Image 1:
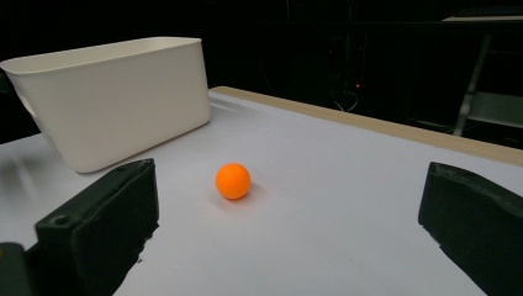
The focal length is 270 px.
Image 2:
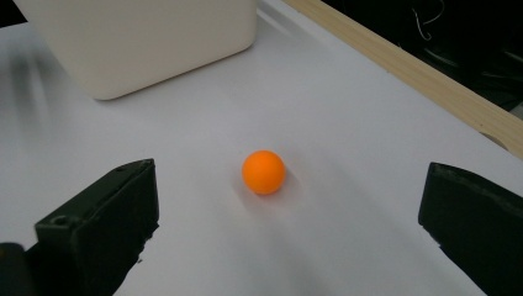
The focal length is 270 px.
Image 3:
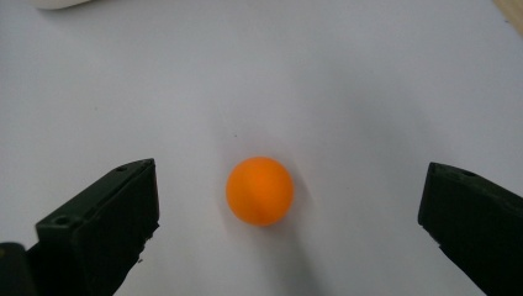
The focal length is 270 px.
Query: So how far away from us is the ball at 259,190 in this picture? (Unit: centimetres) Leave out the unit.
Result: 14.2
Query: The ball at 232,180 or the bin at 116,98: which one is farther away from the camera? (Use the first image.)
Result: bin
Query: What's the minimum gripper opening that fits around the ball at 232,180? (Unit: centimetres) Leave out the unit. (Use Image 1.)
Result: 3.9
